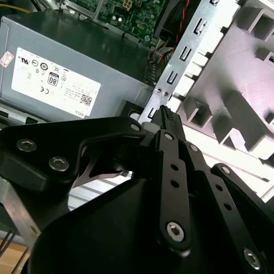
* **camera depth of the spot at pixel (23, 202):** 73mm
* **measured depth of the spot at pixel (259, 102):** 365mm
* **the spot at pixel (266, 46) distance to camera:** 317mm
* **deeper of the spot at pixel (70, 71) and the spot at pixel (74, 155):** The spot at pixel (70, 71)
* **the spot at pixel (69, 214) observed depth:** 66mm
